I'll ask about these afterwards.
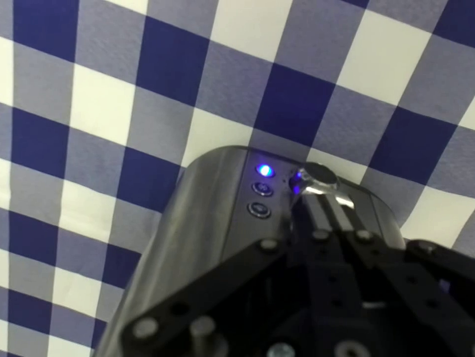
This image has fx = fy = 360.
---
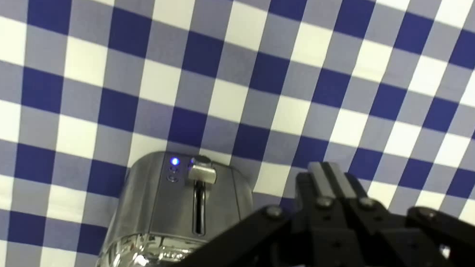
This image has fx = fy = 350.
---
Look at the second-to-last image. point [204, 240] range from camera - 15.2 cm
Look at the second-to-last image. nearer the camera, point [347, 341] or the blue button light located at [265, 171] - point [347, 341]
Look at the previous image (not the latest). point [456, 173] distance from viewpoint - 23.0 cm
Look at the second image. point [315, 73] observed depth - 42.2 cm
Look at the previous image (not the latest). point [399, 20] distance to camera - 19.9 cm
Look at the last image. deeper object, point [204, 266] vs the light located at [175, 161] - the light located at [175, 161]
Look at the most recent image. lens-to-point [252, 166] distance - 44.6 cm
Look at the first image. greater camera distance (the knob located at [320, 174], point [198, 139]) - point [198, 139]
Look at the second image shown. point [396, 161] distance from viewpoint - 46.4 cm
